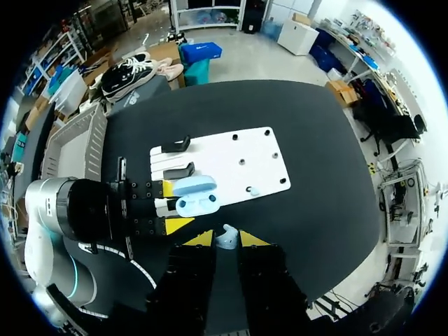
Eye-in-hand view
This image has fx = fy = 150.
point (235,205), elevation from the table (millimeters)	0
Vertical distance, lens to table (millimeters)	307
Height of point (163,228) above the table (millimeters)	142
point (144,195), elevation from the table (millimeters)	145
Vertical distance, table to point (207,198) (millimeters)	148
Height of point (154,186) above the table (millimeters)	146
